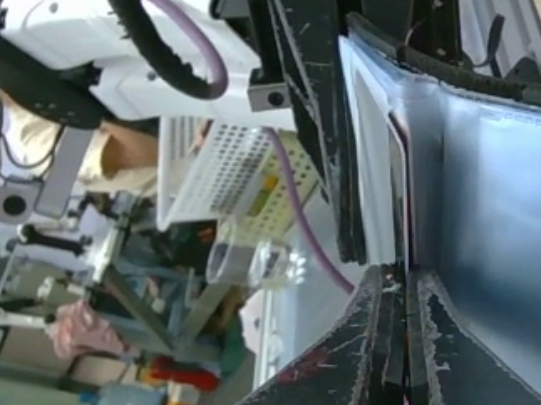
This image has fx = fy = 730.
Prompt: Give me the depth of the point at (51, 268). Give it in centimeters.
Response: 348.2 cm from the camera.

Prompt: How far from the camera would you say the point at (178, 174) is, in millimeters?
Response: 1126 mm.

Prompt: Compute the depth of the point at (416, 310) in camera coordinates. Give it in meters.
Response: 0.112 m, roughly.

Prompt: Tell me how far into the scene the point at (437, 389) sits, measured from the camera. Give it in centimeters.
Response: Roughly 8.3 cm from the viewpoint.

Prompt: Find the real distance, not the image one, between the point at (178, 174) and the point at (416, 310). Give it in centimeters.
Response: It comes to 102.8 cm.

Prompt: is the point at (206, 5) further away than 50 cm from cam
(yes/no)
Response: no

